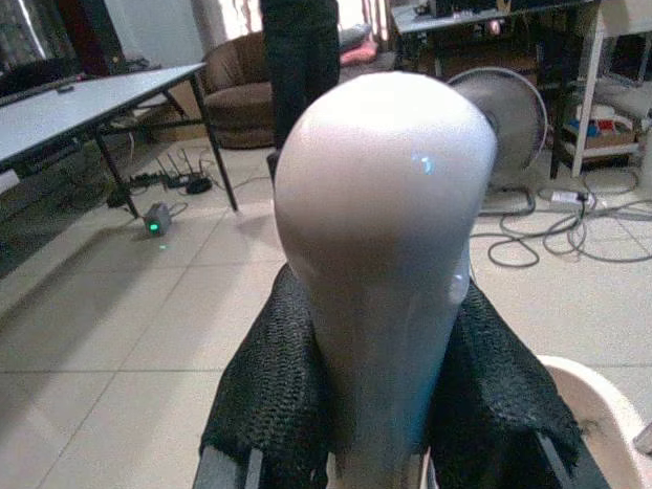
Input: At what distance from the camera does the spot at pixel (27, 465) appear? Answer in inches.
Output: That's 38 in.
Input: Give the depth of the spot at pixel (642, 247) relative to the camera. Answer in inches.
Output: Approximately 47 in.
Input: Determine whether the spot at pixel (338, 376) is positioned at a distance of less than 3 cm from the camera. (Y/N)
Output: N
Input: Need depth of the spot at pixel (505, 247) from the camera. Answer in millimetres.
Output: The camera is 1312 mm from the spot at pixel (505, 247).
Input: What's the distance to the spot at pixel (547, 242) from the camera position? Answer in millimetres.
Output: The spot at pixel (547, 242) sits about 1300 mm away.
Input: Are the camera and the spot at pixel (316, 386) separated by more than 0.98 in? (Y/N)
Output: Y
